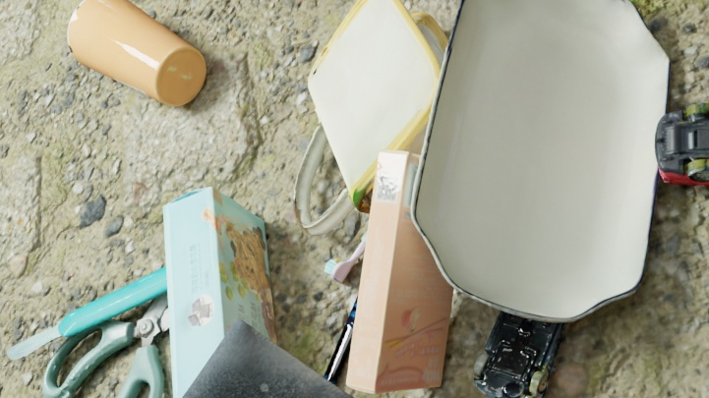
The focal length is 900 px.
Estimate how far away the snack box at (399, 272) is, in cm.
61.1
